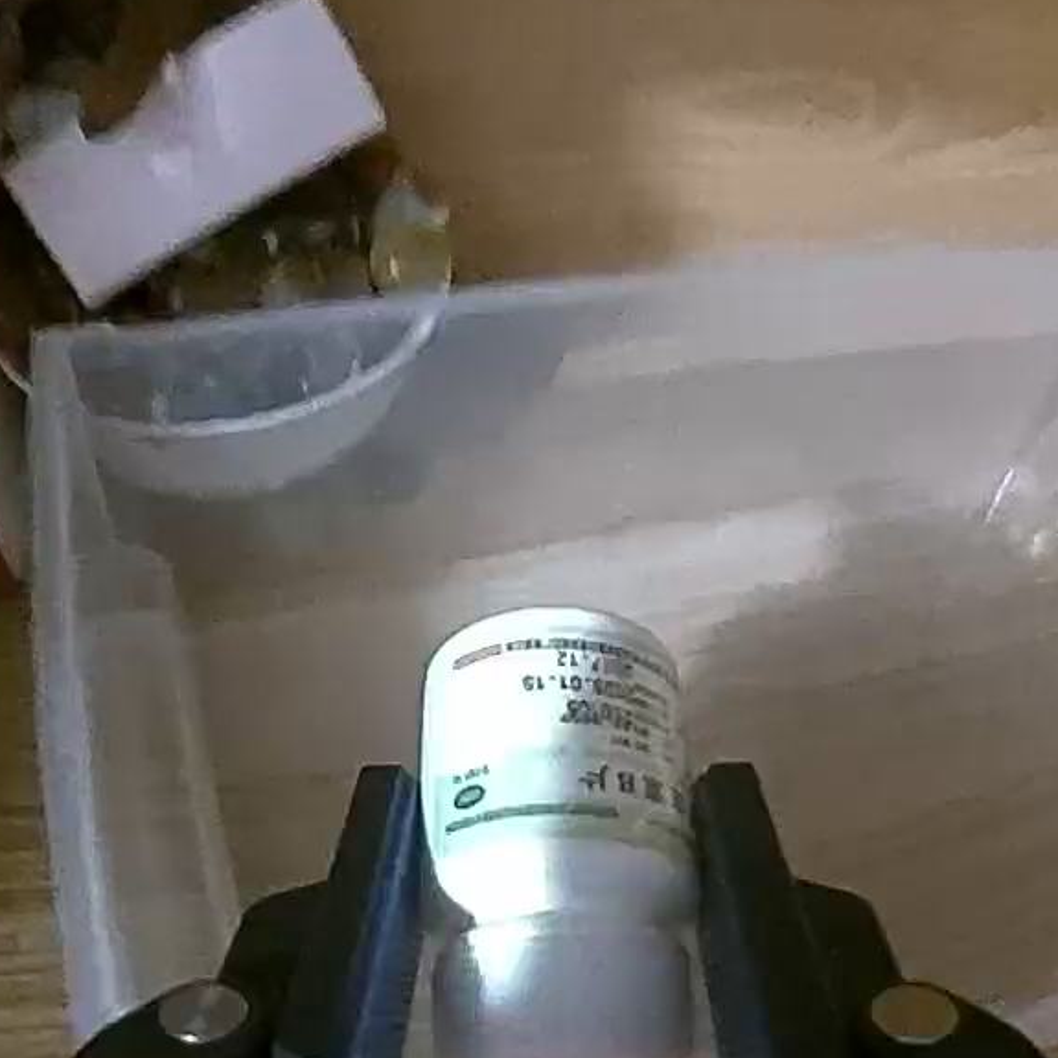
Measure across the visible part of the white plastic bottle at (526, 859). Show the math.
True span ≈ 2.5 cm
Endpoints: (431, 864), (692, 851)
Span in the image = √((692 - 431)² + (864 - 851)²) = 261 px
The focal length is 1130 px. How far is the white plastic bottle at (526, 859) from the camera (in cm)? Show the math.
Distance from the camera = focal length × true span / span in the image = 1130 × 2.5 / 261 = 10.8 cm
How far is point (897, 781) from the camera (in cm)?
23.6
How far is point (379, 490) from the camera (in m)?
0.239
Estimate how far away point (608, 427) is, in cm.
24.6
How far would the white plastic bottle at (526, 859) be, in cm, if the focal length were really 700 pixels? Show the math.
Distance from the camera = focal length × true span / span in the image = 700 × 2.5 / 261 = 6.7 cm
